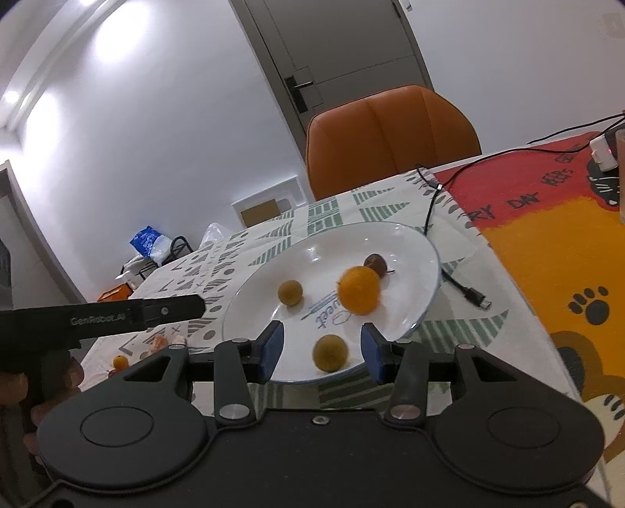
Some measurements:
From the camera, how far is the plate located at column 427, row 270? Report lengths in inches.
8.9 in
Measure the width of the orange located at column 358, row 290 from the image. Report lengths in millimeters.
36 mm
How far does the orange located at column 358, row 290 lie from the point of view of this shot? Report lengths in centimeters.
22.8 cm
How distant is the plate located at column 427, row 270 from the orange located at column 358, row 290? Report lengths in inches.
2.3 in
